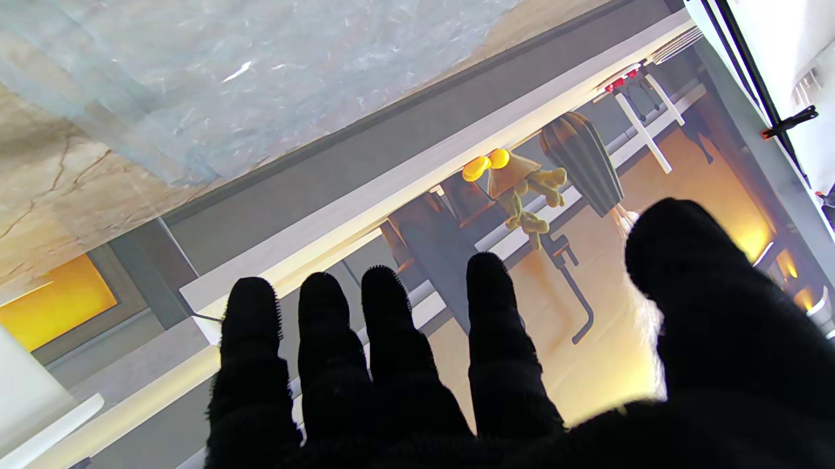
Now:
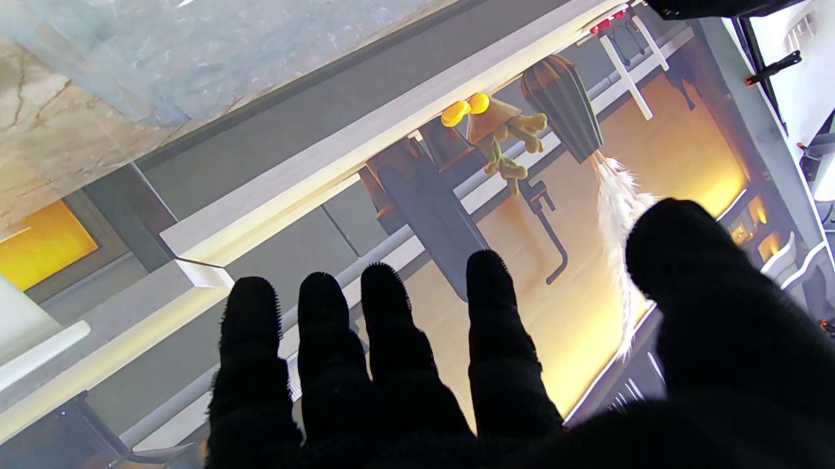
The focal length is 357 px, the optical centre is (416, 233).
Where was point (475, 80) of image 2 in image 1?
[494, 137]
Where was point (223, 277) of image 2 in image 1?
hidden
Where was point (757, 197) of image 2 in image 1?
[785, 250]
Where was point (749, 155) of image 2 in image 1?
[772, 207]
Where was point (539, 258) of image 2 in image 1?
[563, 316]
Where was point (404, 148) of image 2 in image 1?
[426, 203]
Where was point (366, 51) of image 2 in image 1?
[390, 110]
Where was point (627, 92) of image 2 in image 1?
[645, 147]
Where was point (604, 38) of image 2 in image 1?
[619, 95]
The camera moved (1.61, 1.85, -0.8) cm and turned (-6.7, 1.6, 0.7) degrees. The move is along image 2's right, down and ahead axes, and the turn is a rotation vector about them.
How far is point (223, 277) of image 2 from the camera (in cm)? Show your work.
Same point in image 1: hidden, so can't triangulate
Depth ≈ 41.4 cm
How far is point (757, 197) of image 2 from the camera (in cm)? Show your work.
Same point in image 1: (785, 250)
Lens distortion: small
Corrected for the turn = (785, 250) rotated by (6.7, -1.6, -0.7) degrees = (766, 204)
Disparity in x = 766 − 757 = 9 px, too small to triangulate
Depth ≈ 82.0 cm
